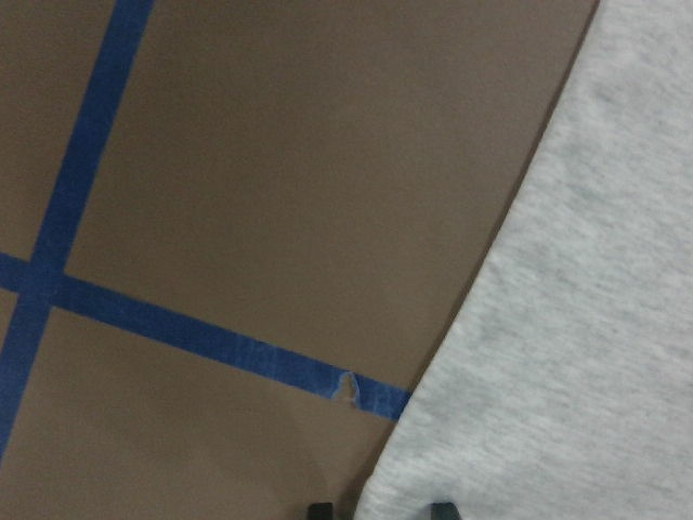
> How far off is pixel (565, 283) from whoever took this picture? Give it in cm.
15.1 centimeters
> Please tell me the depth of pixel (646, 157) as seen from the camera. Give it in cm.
15.0 centimeters
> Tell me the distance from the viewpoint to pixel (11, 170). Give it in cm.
14.4 centimeters
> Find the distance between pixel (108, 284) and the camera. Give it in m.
0.146 meters
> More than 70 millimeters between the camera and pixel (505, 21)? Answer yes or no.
yes
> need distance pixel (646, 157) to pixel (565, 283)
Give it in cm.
4.5 centimeters
